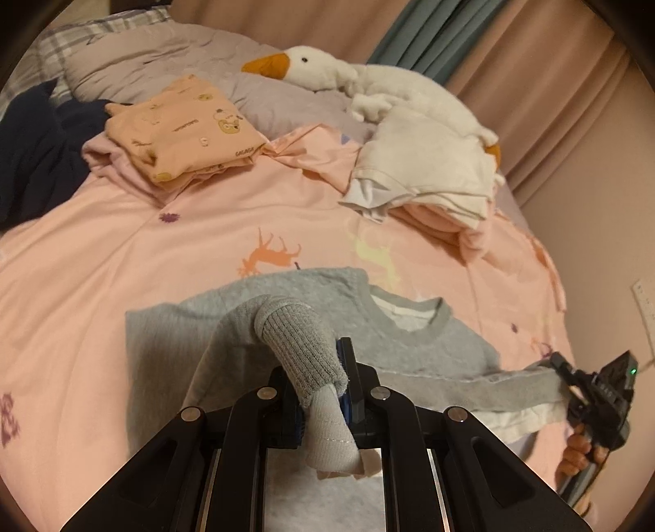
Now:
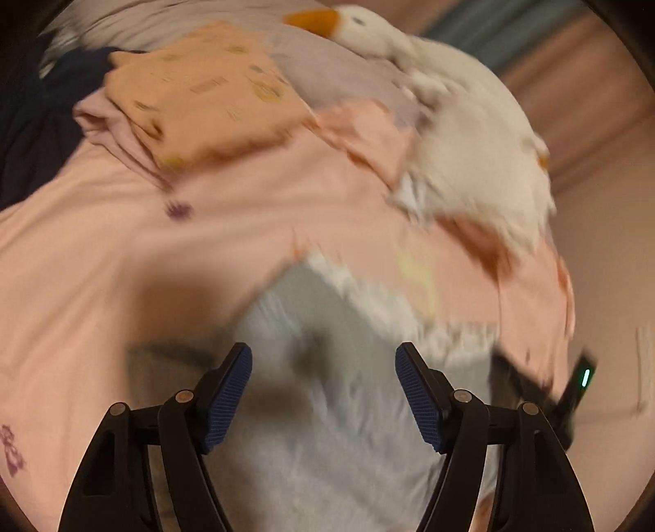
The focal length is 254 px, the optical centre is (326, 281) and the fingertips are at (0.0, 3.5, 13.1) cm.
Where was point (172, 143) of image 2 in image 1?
[163, 166]
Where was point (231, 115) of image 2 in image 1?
[204, 145]
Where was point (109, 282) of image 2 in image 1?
[115, 267]
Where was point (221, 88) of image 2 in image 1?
[195, 126]
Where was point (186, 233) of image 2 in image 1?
[176, 231]
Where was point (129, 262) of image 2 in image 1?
[130, 253]
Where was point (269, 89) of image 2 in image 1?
[231, 125]
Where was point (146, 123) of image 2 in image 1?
[142, 154]
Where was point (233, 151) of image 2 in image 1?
[209, 174]
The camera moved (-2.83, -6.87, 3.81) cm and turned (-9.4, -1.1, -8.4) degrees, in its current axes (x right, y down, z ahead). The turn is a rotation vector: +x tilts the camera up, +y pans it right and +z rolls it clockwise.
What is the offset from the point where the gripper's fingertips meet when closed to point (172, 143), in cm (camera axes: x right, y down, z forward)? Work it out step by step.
Same point in image 1: (163, 166)
Lens distortion: too large to triangulate
Depth by eye ~ 13.0 cm
Right of the camera ~ -10.5 cm
Down from the camera ~ -9.4 cm
Offset = (right, down, depth) - fingertips = (-10.5, -9.4, 13.0) - (0.0, 3.5, 13.1) = (-10.5, -12.9, -0.1) cm
Between the fingers? no
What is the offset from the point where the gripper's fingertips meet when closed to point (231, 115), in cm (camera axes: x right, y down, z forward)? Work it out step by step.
Same point in image 1: (204, 145)
Lens distortion: too large to triangulate
Depth by eye ~ 15.7 cm
Right of the camera ~ -7.5 cm
Down from the camera ~ -13.0 cm
Offset = (right, down, depth) - fingertips = (-7.5, -13.0, 15.7) - (0.0, 3.5, 13.1) = (-7.5, -16.5, 2.6) cm
Between the fingers? no
